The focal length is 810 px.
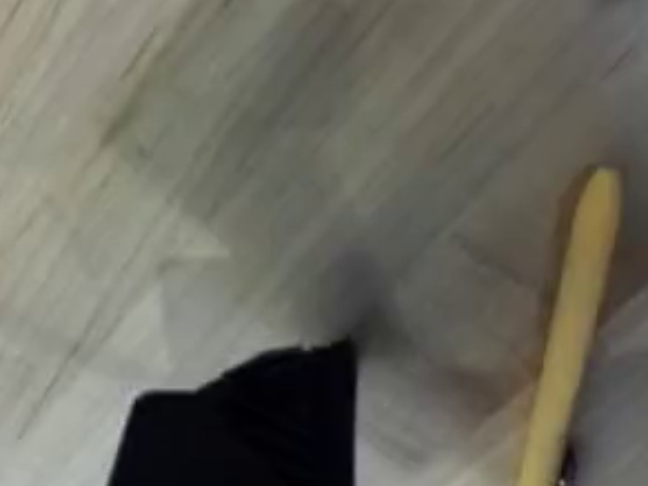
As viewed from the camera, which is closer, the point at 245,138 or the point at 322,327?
the point at 245,138

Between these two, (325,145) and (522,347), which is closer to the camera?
(325,145)

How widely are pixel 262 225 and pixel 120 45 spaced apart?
49 mm

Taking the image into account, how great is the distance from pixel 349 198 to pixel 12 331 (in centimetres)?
9.2

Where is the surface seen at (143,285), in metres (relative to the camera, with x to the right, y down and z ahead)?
(-0.044, 0.010, 0.198)

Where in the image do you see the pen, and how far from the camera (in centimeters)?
[571,353], 19.5 centimeters

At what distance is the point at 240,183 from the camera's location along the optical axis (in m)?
0.186

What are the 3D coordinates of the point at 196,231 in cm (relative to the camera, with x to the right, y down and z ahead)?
(-3.0, -0.2, 19.1)

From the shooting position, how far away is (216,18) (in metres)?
0.170

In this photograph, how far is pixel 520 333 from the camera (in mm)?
202

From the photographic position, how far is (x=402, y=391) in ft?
0.691

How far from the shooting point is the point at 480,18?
0.168 metres

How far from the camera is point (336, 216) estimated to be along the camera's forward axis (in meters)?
0.189

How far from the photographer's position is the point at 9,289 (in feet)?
0.654

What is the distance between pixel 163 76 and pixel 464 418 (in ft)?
0.380

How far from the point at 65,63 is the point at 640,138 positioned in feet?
0.410

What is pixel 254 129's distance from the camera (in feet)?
0.590
